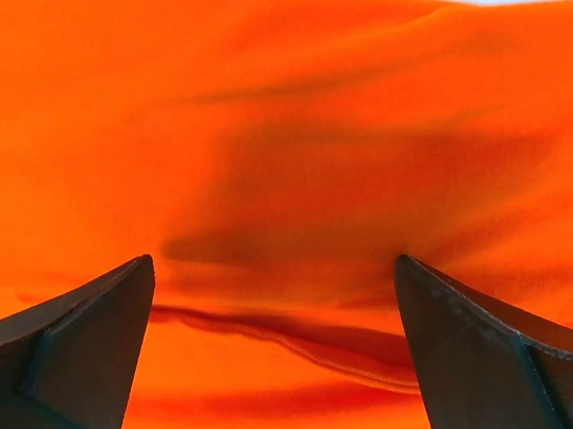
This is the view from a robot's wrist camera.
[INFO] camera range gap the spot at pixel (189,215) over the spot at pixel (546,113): 2.9 cm
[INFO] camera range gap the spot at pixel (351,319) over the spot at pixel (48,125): 2.6 cm
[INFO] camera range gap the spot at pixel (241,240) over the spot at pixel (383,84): 3.0 cm
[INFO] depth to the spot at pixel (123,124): 13.3 cm
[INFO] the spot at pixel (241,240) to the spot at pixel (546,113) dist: 10.2 cm
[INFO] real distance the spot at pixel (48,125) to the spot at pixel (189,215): 5.5 cm
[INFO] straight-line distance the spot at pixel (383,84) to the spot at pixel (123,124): 8.2 cm
